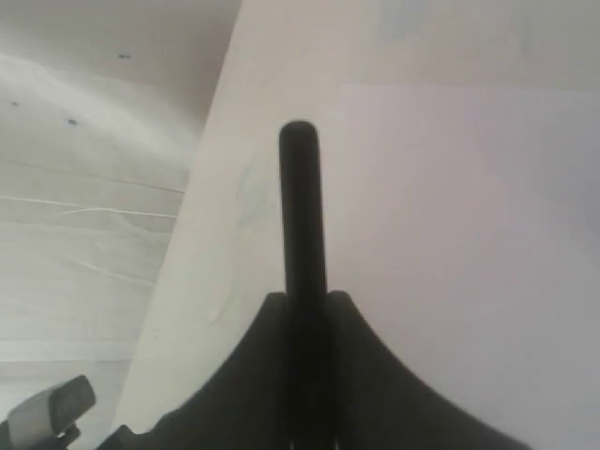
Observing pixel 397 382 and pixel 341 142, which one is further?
pixel 341 142

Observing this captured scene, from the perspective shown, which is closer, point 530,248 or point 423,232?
point 530,248

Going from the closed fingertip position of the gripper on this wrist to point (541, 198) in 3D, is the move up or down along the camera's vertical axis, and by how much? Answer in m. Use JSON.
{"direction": "up", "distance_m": 0.036}

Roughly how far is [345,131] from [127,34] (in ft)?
1.317

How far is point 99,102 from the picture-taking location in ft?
1.982

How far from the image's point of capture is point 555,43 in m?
0.159

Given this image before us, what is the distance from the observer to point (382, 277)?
226 mm

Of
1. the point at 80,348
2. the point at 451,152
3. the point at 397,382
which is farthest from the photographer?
the point at 80,348

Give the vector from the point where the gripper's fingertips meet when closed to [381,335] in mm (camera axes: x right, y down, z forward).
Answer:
(38, 28, 101)

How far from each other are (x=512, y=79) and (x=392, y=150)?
0.228 feet

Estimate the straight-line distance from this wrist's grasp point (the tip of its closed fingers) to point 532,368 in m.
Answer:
0.084

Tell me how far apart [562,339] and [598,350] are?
0.011 metres

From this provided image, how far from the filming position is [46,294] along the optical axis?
31.02 inches

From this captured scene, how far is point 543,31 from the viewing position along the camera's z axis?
16.4 centimetres

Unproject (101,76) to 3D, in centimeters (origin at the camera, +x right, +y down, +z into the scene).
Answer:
(-24.7, -16.1, 58.3)

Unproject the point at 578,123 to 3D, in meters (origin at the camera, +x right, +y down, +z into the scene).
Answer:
(0.089, -0.026, 0.149)

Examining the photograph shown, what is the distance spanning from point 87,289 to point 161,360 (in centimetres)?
27.5

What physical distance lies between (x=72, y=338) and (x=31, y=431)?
2.232 ft

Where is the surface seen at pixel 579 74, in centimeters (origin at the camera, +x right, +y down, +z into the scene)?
(9.1, -4.2, 15.0)

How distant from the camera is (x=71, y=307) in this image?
2.698ft

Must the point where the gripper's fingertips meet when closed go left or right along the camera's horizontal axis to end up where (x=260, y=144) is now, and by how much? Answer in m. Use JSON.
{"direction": "left", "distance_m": 0.035}

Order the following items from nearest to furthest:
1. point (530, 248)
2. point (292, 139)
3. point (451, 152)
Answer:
1. point (292, 139)
2. point (530, 248)
3. point (451, 152)

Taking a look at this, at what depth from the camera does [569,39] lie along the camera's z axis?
155mm

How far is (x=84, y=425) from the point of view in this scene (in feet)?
3.379

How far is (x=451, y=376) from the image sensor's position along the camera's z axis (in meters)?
0.181

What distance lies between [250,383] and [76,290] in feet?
2.698
